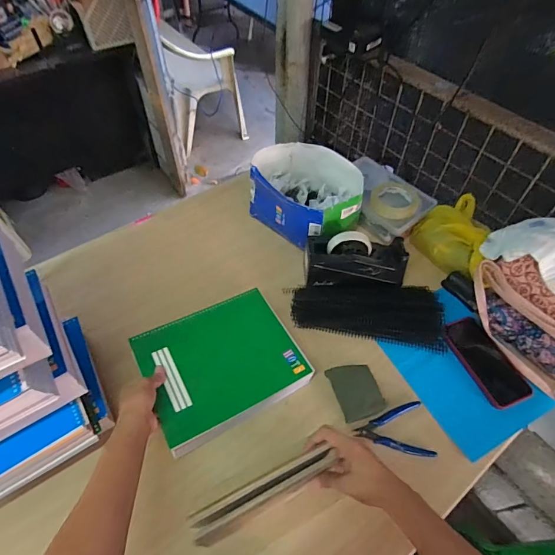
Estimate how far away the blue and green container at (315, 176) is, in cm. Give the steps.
Opposite edges: (249, 195), (362, 195)
True span across the line of sight ~ 25.4 cm
Span in pixels = 362 - 249 = 113 px
Focal length ~ 370 px
Distance = focal length * true span / span in pixels = 370 * 25.4 / 113 = 83.2 cm
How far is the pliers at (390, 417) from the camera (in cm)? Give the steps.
Opposite edges: (353, 430), (437, 455)
True span across the line of sight ~ 13.9 cm
Span in pixels = sqrt((437 - 353)**2 + (455 - 430)**2) = 88 px
Distance = focal length * true span / span in pixels = 370 * 13.9 / 88 = 58.4 cm
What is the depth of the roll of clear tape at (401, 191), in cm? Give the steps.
Opposite edges: (369, 201), (420, 201)
True span across the line of sight ~ 11.8 cm
Span in pixels = 420 - 369 = 51 px
Distance = focal length * true span / span in pixels = 370 * 11.8 / 51 = 85.6 cm
